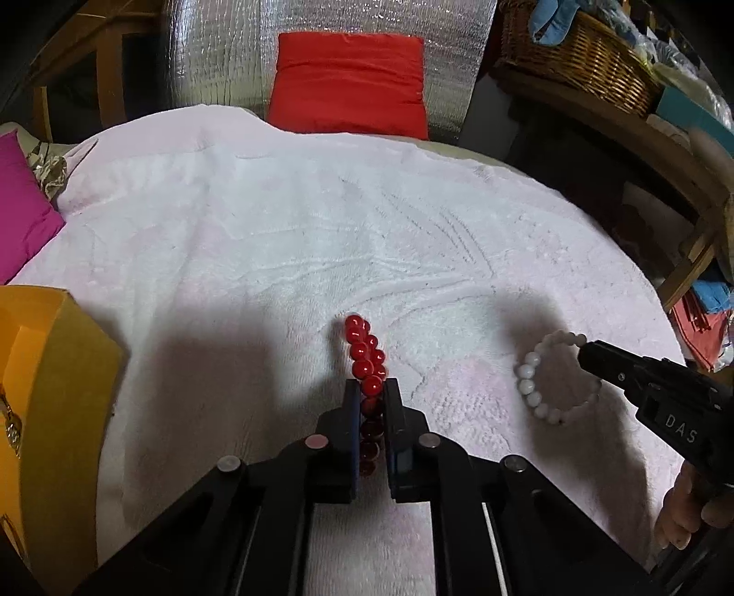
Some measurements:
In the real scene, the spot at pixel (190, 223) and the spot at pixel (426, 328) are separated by 22.7 cm, point to point.
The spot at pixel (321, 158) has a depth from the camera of 33.2 cm.
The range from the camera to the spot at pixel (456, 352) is 15.9 cm.
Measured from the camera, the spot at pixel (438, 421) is 13.4 cm away.
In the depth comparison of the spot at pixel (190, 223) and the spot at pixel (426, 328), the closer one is the spot at pixel (426, 328).
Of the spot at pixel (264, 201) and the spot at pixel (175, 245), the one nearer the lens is the spot at pixel (175, 245).
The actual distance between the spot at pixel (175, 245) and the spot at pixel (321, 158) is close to 22.7 cm.
